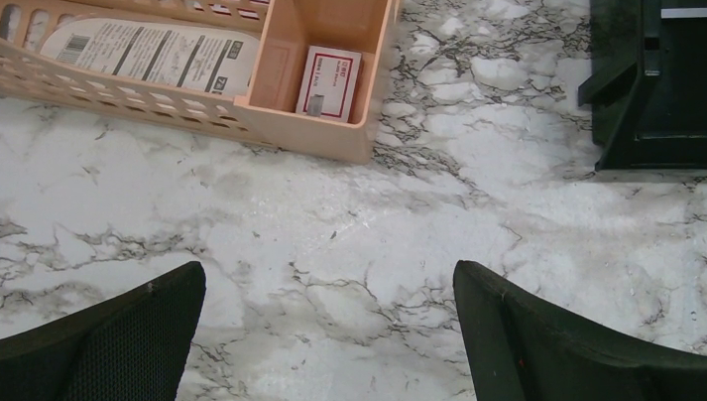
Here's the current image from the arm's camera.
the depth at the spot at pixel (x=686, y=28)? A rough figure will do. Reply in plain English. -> The spot at pixel (x=686, y=28) sits 0.30 metres from the camera.
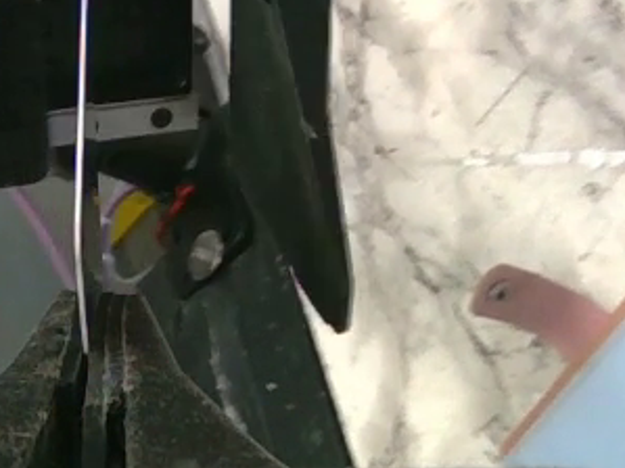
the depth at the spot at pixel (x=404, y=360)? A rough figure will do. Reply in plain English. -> The spot at pixel (x=404, y=360) sits 0.40 metres from the camera.
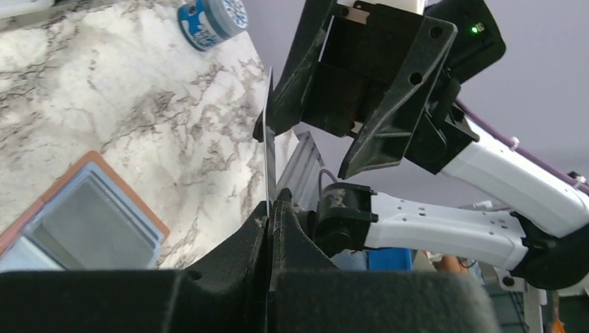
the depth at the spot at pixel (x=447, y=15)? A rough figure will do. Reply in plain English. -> The spot at pixel (x=447, y=15) sits 0.30 metres from the camera.
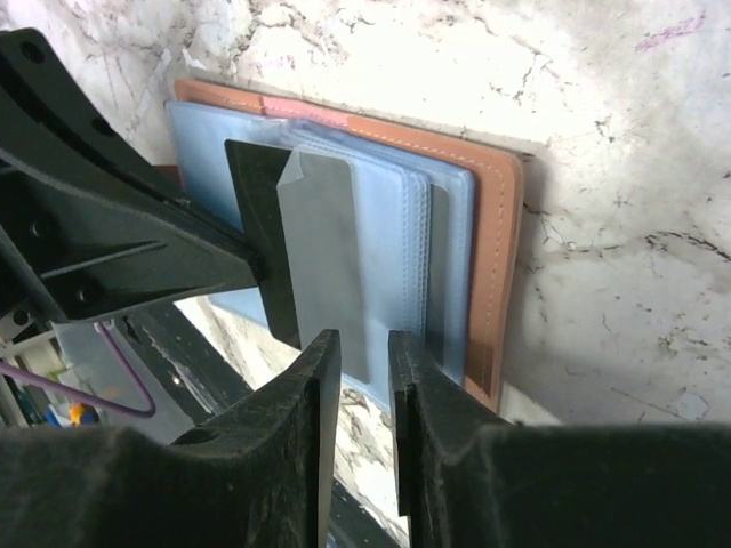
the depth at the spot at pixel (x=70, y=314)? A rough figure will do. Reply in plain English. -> The spot at pixel (x=70, y=314) sits 0.20 metres from the camera.
